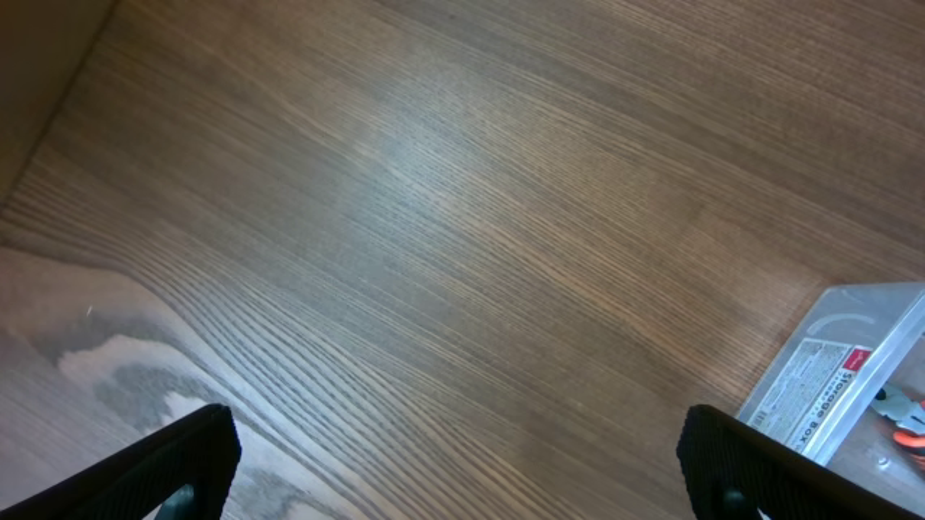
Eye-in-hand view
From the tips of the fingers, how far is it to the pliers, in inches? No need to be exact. 14 inches
